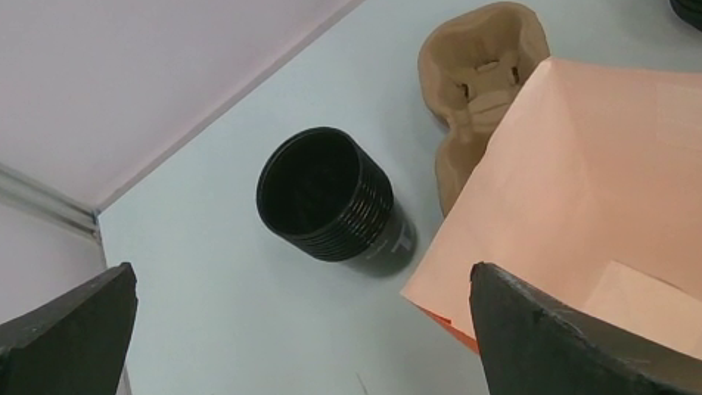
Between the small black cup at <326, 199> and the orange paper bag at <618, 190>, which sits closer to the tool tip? the orange paper bag
